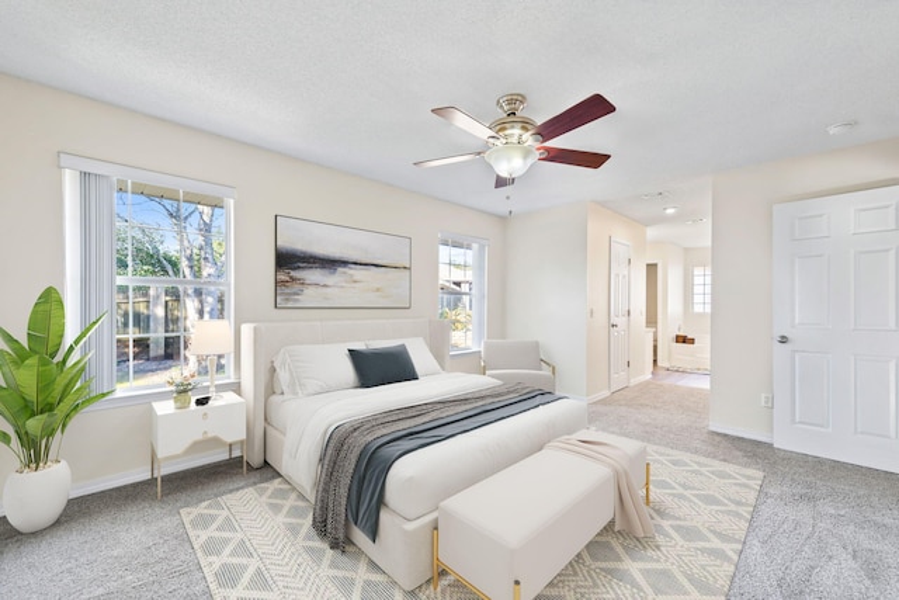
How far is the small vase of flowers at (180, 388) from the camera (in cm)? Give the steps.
Endpoints: (182, 368), (182, 409)
Real span ≈ 28.9 cm
Span in pixels = 409 − 368 = 41 px
Focal length ≈ 370 px
Distance = focal length × real span ÷ span in pixels = 370 × 28.9 ÷ 41 = 260.8 cm
